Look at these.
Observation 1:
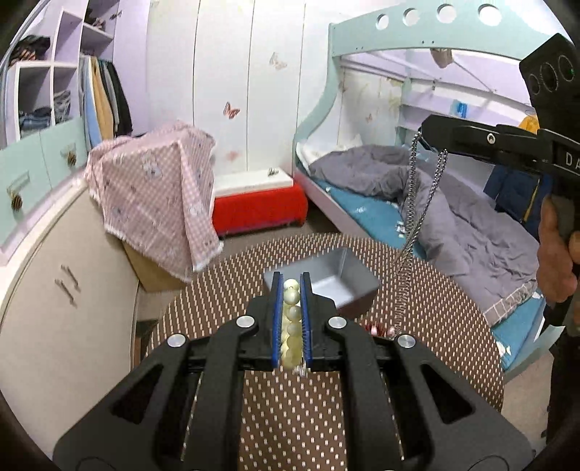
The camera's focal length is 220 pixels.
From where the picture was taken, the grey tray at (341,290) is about 14.0 inches away.
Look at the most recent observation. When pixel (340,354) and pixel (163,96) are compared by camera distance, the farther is pixel (163,96).
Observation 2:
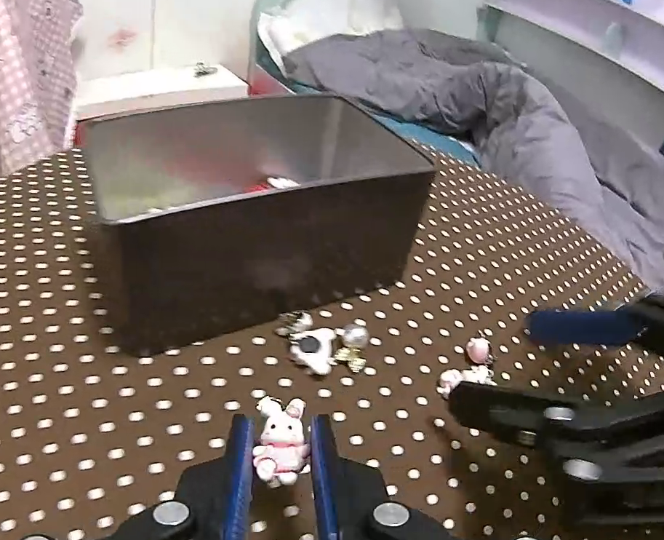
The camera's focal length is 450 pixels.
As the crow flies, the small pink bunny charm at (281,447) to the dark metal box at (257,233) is 3.0 inches.
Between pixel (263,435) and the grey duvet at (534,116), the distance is 39.1 inches.
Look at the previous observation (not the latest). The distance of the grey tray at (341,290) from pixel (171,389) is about 13.4 inches.
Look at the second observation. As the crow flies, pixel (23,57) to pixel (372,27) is 57.2 inches.
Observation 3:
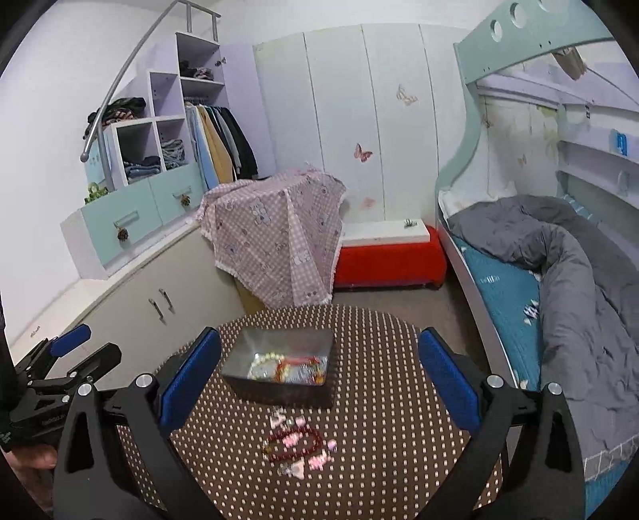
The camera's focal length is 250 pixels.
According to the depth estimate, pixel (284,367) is 13.9 inches from the camera.
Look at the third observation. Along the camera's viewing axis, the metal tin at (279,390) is 10.7 inches out.
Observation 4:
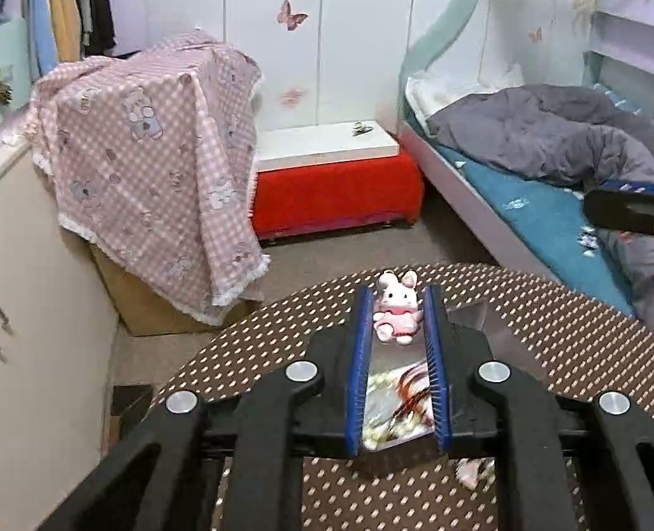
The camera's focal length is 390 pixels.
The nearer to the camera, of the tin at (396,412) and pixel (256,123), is the tin at (396,412).
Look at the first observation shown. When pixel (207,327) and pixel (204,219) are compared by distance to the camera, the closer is pixel (207,327).
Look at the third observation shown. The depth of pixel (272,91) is 55.1 inches.
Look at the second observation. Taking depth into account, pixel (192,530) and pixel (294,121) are 8.7 inches apart.
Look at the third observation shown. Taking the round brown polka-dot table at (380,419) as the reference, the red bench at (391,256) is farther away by 47.2 inches.
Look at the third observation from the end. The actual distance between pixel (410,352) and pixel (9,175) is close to 11.5 inches.
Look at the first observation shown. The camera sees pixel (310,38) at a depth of 50.4 inches.
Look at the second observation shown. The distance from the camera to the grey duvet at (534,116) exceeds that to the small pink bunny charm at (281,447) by 30.6 inches.
